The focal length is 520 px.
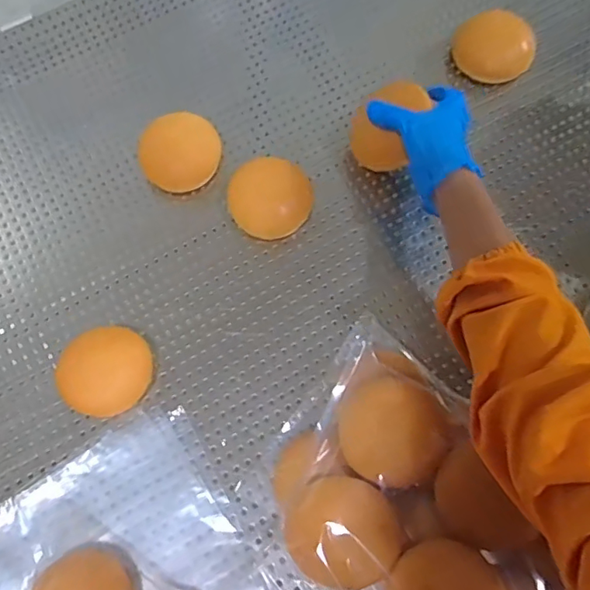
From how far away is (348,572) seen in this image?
427 mm

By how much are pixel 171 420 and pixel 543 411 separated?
0.36m

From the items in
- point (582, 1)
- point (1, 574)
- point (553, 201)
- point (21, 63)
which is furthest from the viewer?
point (582, 1)

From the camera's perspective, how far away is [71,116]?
66.5 centimetres

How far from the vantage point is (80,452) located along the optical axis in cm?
53.1

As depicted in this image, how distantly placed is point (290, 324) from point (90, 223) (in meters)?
0.28

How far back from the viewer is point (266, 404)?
1.820 ft

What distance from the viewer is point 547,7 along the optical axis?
38.62 inches

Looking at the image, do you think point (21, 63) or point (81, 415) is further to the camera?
point (21, 63)

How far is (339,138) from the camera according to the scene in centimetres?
64.7

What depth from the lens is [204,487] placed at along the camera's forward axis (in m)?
0.52

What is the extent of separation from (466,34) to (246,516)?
0.63 m

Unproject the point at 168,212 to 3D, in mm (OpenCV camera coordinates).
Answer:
(-155, -100, 626)

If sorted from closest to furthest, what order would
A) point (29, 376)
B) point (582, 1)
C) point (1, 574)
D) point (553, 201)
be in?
1. point (1, 574)
2. point (29, 376)
3. point (553, 201)
4. point (582, 1)

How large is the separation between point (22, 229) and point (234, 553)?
0.46m

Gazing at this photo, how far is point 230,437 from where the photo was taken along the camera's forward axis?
543 millimetres

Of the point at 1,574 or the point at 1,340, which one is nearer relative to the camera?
the point at 1,574

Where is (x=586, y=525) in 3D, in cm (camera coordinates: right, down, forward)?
(16.3, 13.0, 29.6)

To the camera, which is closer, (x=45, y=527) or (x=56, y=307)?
(x=45, y=527)

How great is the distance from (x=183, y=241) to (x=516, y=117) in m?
0.44

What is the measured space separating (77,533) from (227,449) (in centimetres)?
17.2

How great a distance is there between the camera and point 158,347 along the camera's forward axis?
0.57 m

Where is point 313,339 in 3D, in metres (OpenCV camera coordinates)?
(0.019, 0.050, 0.576)
